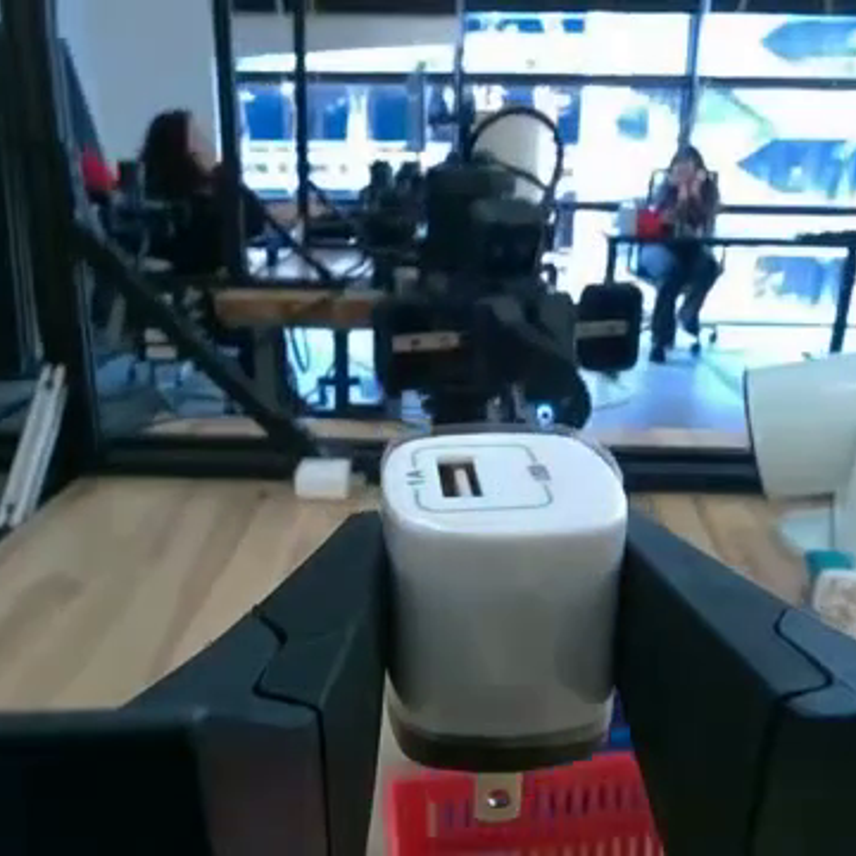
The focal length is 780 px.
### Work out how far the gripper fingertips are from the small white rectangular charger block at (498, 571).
about 2.0 centimetres

